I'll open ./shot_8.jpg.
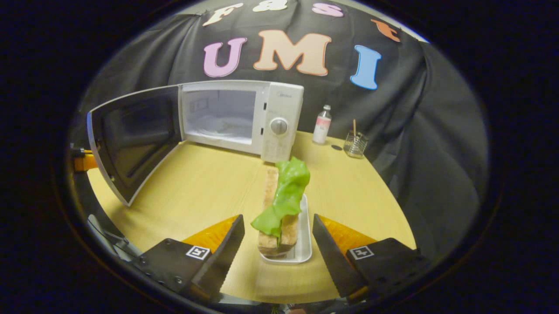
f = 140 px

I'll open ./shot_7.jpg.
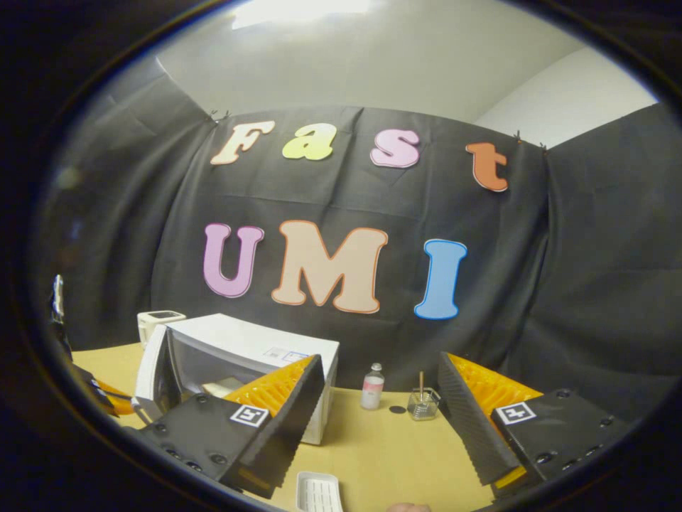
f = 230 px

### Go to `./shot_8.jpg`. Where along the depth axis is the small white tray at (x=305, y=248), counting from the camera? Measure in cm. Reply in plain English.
Looks like 19.2 cm.

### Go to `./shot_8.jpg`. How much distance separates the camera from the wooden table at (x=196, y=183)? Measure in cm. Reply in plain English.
The camera is 30.5 cm from the wooden table at (x=196, y=183).

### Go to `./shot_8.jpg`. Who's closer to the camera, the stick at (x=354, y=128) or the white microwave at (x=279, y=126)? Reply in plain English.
The white microwave is nearer.

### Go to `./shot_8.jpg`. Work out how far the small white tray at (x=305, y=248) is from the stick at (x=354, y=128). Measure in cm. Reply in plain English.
About 60.8 cm, straight-line.

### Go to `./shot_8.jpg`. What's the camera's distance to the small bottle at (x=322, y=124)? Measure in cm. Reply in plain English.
The depth is 57.9 cm.

